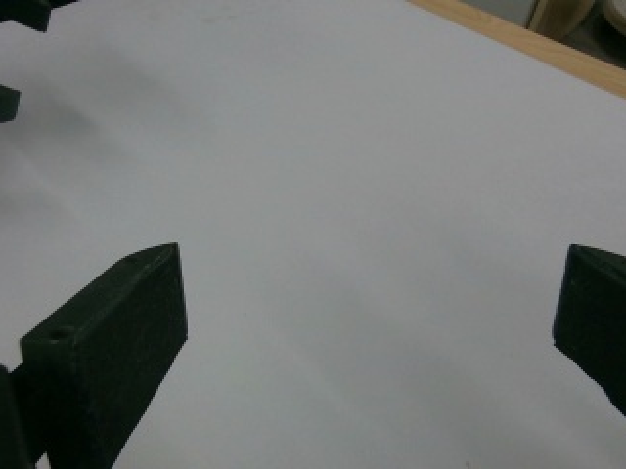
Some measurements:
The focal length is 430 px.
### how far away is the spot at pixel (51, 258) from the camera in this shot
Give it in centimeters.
roughly 24.8 centimeters

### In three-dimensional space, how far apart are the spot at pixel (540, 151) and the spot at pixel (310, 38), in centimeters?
roughly 23.1 centimeters

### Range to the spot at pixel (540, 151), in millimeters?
roughly 304 millimeters

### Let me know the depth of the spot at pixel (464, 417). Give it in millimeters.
roughly 193 millimeters

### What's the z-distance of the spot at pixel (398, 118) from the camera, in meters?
roughly 0.327 meters

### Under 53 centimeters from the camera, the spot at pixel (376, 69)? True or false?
true

